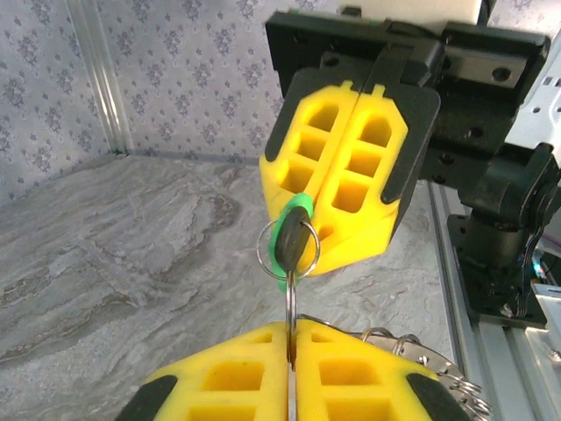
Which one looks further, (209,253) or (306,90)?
(209,253)

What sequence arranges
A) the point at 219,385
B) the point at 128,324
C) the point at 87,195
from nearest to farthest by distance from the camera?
the point at 219,385
the point at 128,324
the point at 87,195

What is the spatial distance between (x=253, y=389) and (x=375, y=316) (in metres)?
0.309

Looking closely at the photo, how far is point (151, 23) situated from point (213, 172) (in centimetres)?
33.6

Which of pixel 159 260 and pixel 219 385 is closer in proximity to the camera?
pixel 219 385

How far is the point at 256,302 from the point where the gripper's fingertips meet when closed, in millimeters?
293

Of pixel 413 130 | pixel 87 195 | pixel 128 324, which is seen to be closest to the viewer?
pixel 413 130

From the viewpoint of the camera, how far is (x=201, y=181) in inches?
25.44

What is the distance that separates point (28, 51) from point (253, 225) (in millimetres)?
550

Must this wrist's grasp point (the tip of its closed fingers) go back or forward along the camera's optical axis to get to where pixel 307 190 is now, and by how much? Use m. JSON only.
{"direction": "forward", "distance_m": 0.022}

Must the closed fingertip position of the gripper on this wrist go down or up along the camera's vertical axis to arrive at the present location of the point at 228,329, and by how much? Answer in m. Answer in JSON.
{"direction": "down", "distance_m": 0.084}

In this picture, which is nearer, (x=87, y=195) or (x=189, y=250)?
(x=189, y=250)

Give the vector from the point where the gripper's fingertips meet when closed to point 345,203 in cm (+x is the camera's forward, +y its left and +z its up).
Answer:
(2.6, -2.0, 3.7)

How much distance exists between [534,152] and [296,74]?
30.4 cm

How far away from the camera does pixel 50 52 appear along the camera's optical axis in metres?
0.674

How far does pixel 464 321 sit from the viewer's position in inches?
13.58

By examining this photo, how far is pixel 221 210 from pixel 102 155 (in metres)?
0.446

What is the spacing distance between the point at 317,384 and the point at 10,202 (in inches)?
28.61

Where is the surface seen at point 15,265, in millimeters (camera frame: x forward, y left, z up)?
(444, 352, -71)

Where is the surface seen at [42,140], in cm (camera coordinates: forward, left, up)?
(67.6, 48.2, 14.0)

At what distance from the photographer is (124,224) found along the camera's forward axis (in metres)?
0.525

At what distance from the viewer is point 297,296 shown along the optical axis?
1.252 feet

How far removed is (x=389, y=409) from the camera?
57 millimetres

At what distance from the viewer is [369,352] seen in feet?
0.237

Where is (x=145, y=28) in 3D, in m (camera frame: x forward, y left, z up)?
(0.706, 0.288, 0.378)

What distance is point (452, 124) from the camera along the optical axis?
0.140 m

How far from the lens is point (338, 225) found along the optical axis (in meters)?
0.110
